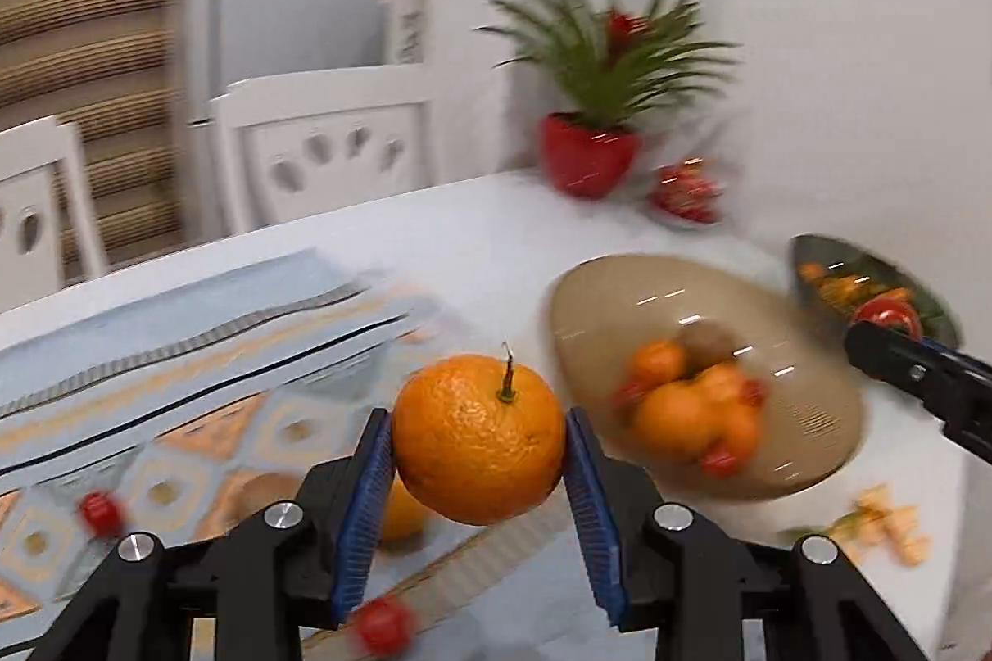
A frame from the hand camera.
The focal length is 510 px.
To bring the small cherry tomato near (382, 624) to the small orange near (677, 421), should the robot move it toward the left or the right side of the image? Right.
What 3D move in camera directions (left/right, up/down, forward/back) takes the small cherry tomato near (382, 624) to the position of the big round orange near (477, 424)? Right: 4.3 cm, up: 12.4 cm, back: 9.3 cm.
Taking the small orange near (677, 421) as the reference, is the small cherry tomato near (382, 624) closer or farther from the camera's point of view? Closer.
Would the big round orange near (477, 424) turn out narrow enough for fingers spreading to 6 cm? Yes.
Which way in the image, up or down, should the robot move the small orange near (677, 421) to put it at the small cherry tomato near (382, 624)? Down.
